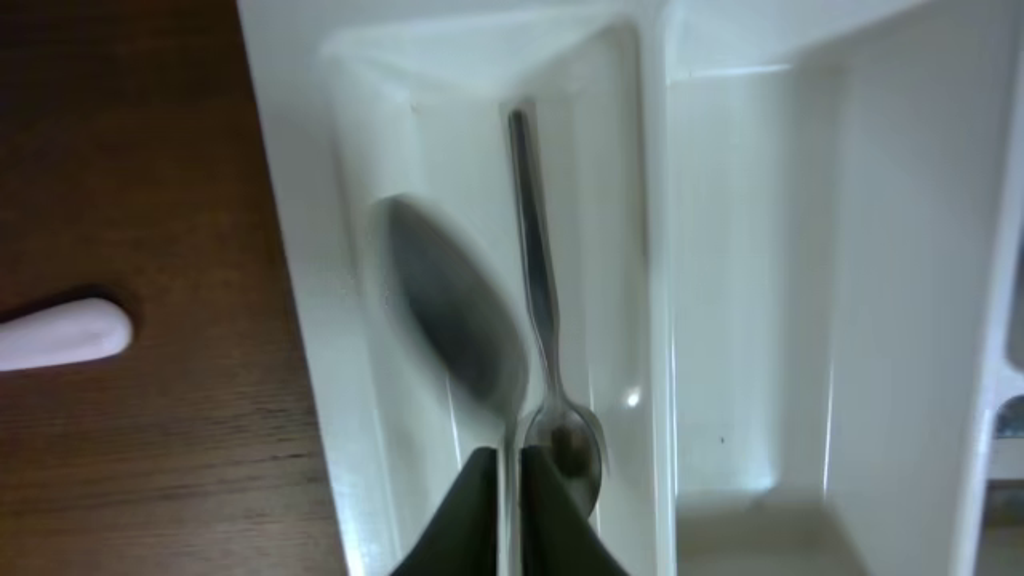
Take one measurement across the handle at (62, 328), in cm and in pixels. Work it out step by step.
Physical span ~ 2.2 cm
Edges: (59, 306), (68, 362)
Span in pixels = sqrt((68 - 59)**2 + (362 - 306)**2) = 57 px
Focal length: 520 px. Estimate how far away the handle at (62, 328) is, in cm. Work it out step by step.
Depth = focal length * physical span / span in pixels = 520 * 2.2 / 57 = 20.1 cm
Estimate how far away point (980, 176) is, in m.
0.123
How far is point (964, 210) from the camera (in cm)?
12.6
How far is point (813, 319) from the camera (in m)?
0.176
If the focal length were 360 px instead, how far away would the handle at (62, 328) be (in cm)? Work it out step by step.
Depth = focal length * physical span / span in pixels = 360 * 2.2 / 57 = 13.9 cm
